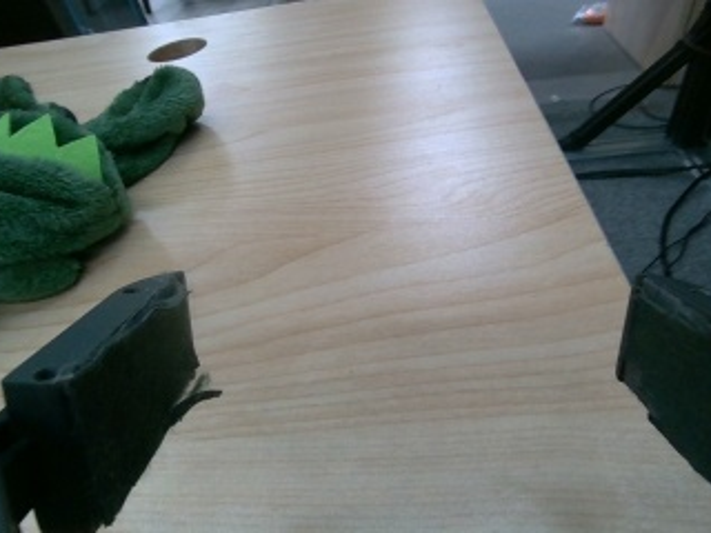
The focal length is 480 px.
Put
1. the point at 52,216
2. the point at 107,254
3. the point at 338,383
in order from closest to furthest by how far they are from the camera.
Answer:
1. the point at 338,383
2. the point at 52,216
3. the point at 107,254

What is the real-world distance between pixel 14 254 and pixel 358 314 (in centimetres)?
13.1

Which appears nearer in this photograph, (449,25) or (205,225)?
(205,225)

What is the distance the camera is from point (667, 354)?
0.076 m

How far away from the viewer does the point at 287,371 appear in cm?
15.2

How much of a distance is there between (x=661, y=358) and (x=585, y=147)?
1.432 meters

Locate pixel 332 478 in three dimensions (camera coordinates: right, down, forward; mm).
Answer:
(-6, 55, 126)

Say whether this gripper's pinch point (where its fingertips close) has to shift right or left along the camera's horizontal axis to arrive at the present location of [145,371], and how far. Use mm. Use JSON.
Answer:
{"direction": "left", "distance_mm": 43}

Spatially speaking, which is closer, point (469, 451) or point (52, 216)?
point (469, 451)

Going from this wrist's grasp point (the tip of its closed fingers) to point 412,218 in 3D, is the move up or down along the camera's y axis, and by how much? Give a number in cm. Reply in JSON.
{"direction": "up", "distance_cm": 2.6}

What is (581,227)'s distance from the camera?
0.586ft

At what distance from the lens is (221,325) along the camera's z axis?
17.1 centimetres

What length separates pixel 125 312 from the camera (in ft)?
0.246

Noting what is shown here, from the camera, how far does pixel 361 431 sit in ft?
0.439

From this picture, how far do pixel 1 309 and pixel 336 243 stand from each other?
0.137 meters

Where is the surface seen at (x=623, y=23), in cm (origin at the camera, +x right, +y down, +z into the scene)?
(98.5, -89.5, 174.0)

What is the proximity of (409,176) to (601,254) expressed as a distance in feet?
0.288

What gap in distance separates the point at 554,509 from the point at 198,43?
42.2 cm

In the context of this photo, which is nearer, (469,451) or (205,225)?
(469,451)

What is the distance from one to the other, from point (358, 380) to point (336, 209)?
0.087 metres

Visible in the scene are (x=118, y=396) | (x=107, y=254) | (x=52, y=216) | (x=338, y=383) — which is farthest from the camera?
(x=107, y=254)

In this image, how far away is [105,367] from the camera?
0.065m

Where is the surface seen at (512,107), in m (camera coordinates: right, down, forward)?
(0.082, -0.083, 0.250)

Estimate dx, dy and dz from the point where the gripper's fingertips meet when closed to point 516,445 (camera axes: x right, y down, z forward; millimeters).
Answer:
(31, 40, 12)

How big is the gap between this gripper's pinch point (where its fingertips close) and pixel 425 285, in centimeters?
5.9

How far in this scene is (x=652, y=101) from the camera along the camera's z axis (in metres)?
1.418

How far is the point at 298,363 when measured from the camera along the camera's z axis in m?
0.154
